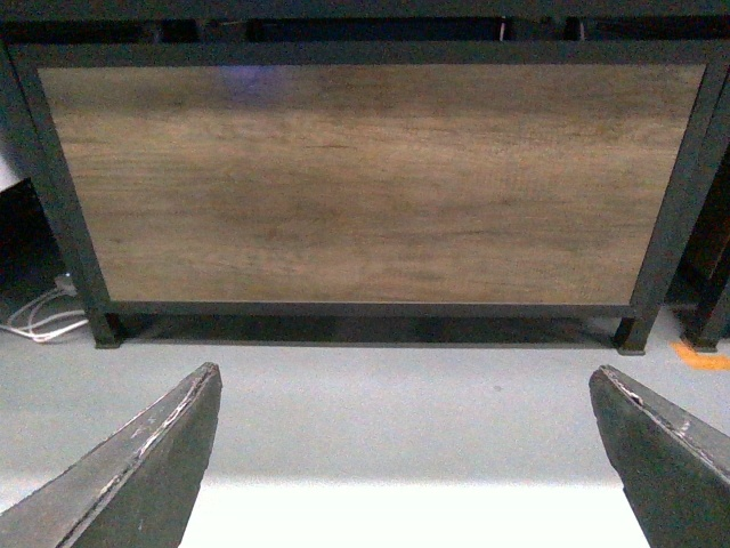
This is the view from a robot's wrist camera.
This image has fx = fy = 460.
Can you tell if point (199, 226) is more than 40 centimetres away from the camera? Yes
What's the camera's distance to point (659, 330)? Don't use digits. Ninety-four centimetres
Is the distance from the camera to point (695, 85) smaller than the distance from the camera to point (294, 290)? Yes
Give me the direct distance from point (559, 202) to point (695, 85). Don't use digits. Twenty-three centimetres
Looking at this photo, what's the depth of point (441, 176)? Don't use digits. Seventy centimetres
